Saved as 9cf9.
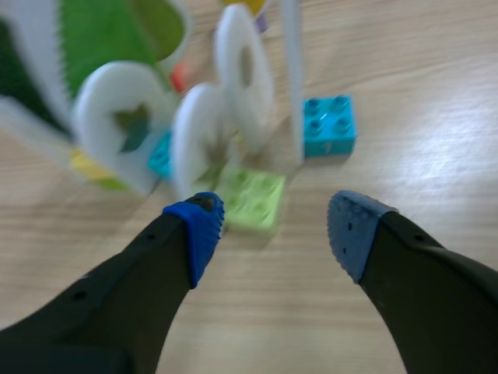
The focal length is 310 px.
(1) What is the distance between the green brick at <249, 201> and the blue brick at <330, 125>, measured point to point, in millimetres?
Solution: About 67 millimeters
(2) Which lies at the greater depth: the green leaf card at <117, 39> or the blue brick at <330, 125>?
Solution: The blue brick
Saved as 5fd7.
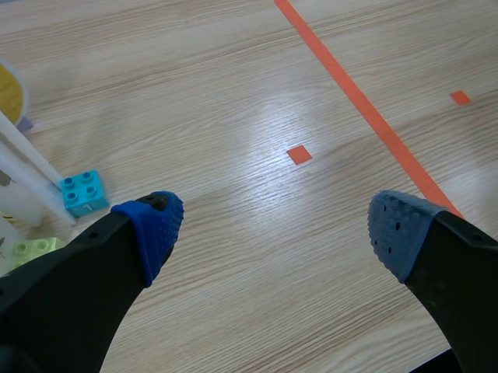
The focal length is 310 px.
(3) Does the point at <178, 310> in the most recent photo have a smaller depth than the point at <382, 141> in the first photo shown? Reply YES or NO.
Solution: NO
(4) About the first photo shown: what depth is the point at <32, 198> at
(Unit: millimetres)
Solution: About 240 millimeters
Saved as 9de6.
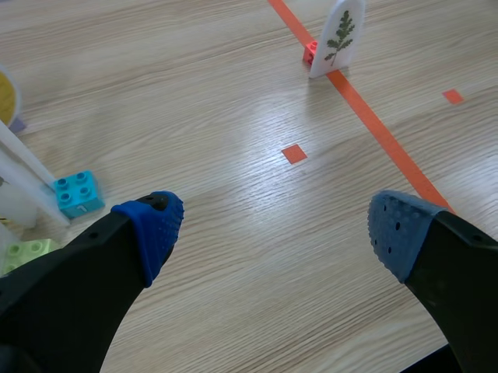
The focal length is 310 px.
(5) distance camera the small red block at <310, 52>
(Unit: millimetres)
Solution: About 369 millimeters
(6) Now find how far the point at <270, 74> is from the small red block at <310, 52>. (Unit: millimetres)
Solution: About 56 millimeters
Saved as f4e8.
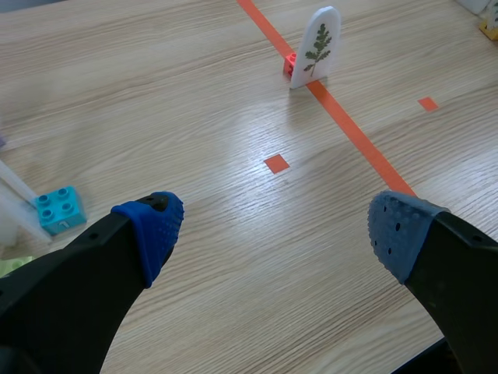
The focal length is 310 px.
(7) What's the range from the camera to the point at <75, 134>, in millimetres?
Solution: About 331 millimeters
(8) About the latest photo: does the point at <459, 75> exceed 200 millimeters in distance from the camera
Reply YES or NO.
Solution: YES
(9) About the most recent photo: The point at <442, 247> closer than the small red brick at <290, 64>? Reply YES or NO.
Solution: YES
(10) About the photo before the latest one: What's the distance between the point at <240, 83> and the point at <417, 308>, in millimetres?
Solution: About 294 millimeters
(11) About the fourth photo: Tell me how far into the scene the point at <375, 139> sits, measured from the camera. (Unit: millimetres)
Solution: About 347 millimeters
